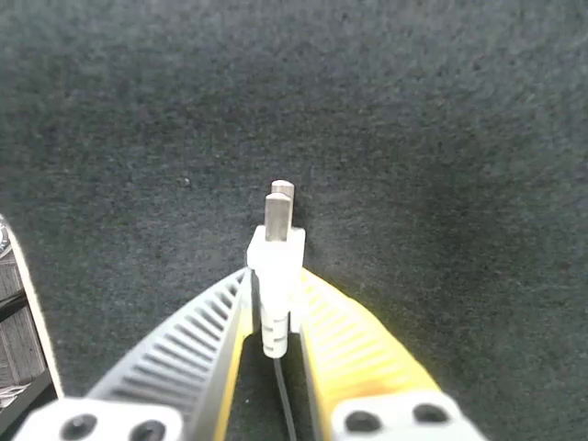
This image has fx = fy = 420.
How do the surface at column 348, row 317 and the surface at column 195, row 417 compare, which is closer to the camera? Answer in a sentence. Comparing the surface at column 348, row 317 with the surface at column 195, row 417, the nearer to the camera is the surface at column 195, row 417.
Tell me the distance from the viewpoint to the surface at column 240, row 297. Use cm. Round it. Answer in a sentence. The surface at column 240, row 297 appears at a camera distance of 11 centimeters.
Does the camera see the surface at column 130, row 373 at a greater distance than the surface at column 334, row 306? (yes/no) no
